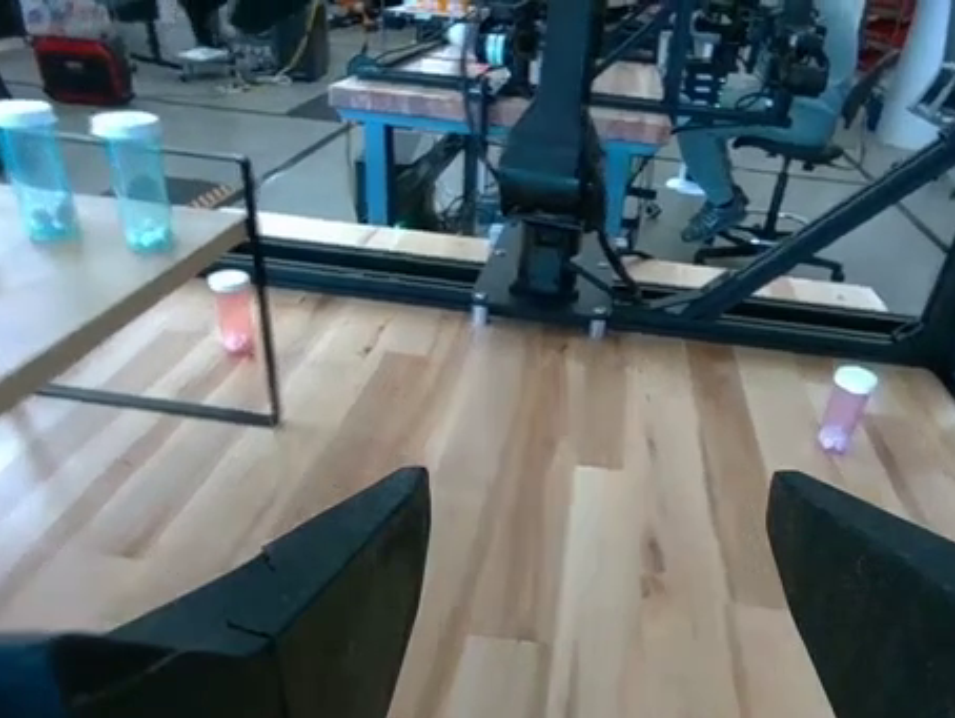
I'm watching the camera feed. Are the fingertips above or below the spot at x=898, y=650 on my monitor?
Above.
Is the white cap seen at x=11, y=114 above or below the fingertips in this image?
Above.
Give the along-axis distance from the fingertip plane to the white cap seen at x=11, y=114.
23.7 cm.
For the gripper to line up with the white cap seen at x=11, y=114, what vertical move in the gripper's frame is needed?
Up 6.6 cm.
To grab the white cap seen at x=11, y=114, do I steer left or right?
Left.
